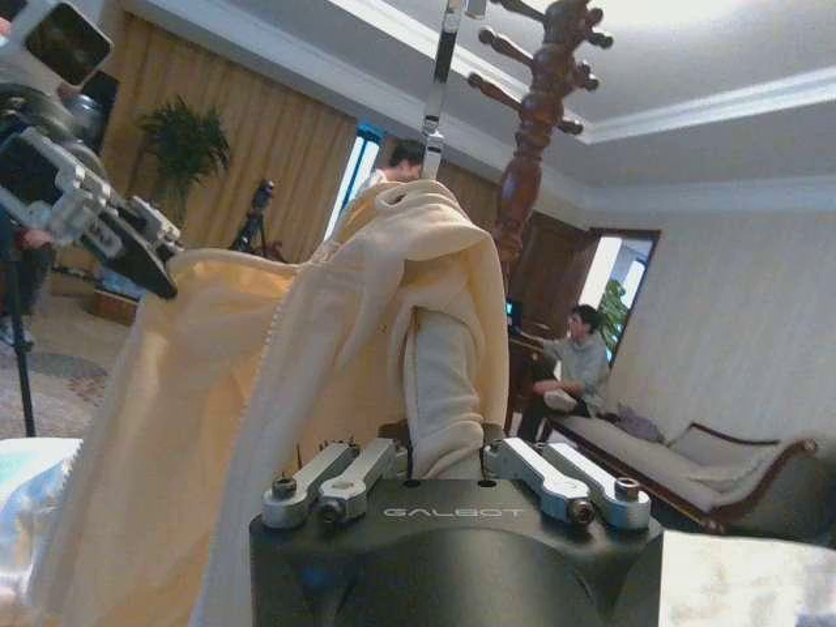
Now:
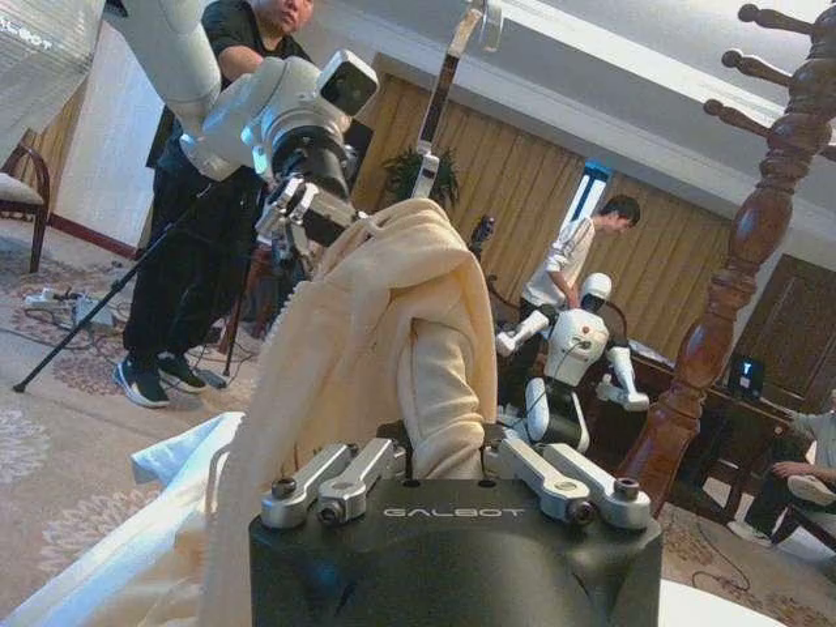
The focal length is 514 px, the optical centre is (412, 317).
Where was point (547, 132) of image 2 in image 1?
[318, 92]
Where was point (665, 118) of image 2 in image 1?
[426, 84]
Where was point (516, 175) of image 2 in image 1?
[290, 136]
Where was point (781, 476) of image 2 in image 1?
[539, 393]
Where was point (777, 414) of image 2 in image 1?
[533, 344]
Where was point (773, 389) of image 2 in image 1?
[528, 323]
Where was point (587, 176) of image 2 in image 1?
[360, 138]
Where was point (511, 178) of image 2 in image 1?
[285, 139]
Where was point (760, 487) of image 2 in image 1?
[525, 405]
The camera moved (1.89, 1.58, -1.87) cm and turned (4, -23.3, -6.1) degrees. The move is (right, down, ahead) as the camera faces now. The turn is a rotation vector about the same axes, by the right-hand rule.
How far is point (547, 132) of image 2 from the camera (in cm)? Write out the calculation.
Same point in image 1: (318, 92)
Lens distortion: small
Corrected for the turn = (318, 92) rotated by (-4, 23.3, 6.1) degrees = (552, 133)
Parallax in x = 552 − 547 = 5 px, too small to triangulate
Estimated depth ≈ 450.2 cm
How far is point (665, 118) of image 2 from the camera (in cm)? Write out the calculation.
Same point in image 1: (426, 84)
Lens distortion: small
Corrected for the turn = (426, 84) rotated by (-4, 23.3, 6.1) degrees = (672, 118)
Parallax in x = 672 − 665 = 7 px, too small to triangulate
Estimated depth ≈ 369.5 cm
